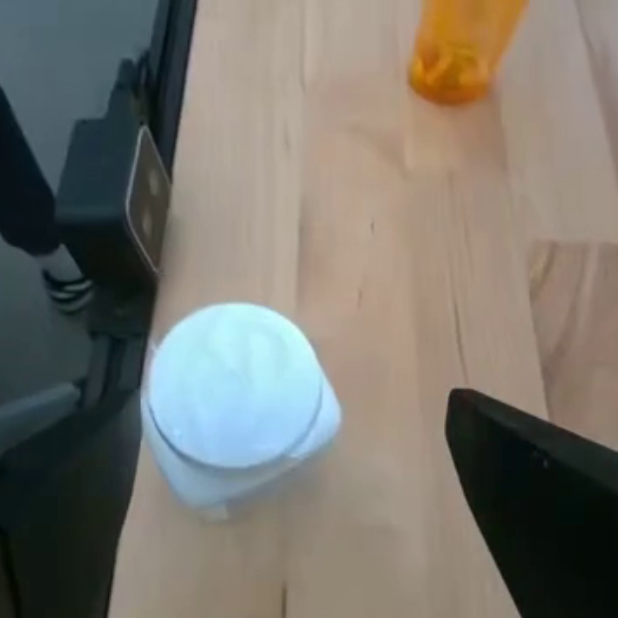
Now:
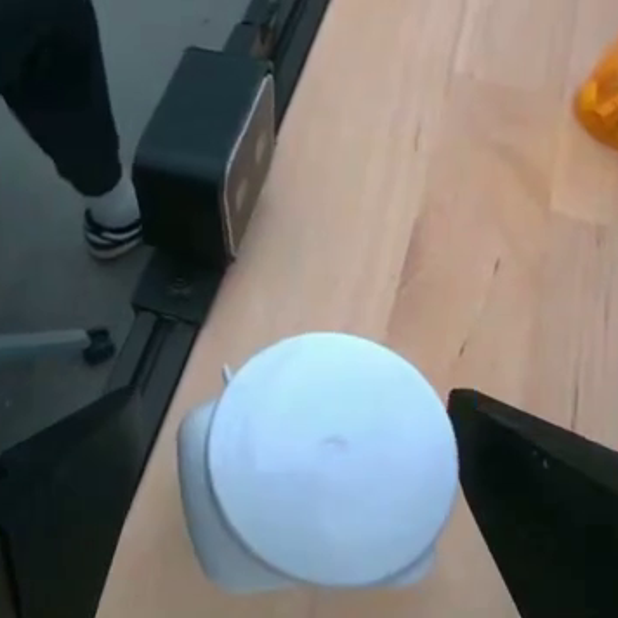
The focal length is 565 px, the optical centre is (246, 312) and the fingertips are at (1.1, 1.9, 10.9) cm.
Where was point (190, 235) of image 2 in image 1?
[128, 266]
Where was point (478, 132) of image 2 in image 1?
[335, 119]
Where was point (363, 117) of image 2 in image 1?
[239, 132]
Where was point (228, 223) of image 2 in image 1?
[142, 248]
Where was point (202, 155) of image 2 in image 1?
[104, 204]
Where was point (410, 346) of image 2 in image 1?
[315, 304]
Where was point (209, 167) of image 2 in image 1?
[112, 211]
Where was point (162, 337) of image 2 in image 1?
[120, 354]
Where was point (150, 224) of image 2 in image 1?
[85, 269]
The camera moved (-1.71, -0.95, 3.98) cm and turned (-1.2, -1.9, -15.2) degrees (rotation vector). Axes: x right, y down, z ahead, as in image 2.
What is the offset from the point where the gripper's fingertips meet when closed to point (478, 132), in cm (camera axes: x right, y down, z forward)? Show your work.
Match in image 1: (335, 119)
Lens distortion: small
With the camera's turn undone = (335, 119) rotated by (1.2, 1.9, 15.2) degrees = (405, 137)
Shift in x = 405 − 478 = -73 px
Pixels from centre = 405 − 246 = 159 px
Depth = (focal length × move right − pixels from centre × move ahead) / shift = (565 × (-1.71) − 159 × 3.98) / (-73) = (-966.15 − 632.82) / (-73) = -1598.97 / (-73) = 21.9 cm
Right of the camera = (x − centre x) × depth / focal length = (478 − 246) × 21.9 / 565 = 9.0 cm
Down from the camera = (y − centre y) × depth / focal length = (132 − 312) × 21.9 / 565 = -7.0 cm
Offset = (right, down, depth) − fingertips = (9.0, -7.0, 21.9) − (1.1, 1.9, 10.9) = (7.9, -8.9, 11.0) cm
Between the fingers? no
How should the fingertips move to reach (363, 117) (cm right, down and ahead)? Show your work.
Match in image 1: (239, 132)
Lens distortion: small
With the camera's turn undone = (239, 132) rotated by (1.2, 1.9, 15.2) degrees = (307, 126)
Shift in x = 307 − 363 = -56 px
Pixels from centre = 307 − 246 = 61 px
Depth = (focal length × move right − pixels from centre × move ahead) / shift = (565 × (-1.71) − 61 × 3.98) / (-56) = (-966.15 − 242.78) / (-56) = -1208.93 / (-56) = 21.6 cm
Right of the camera = (x − centre x) × depth / focal length = (363 − 246) × 21.6 / 565 = 4.5 cm
Down from the camera = (y − centre y) × depth / focal length = (117 − 312) × 21.6 / 565 = -7.5 cm
Offset = (right, down, depth) − fingertips = (4.5, -7.5, 21.6) − (1.1, 1.9, 10.9) = (3.4, -9.4, 10.7) cm
Between the fingers? no
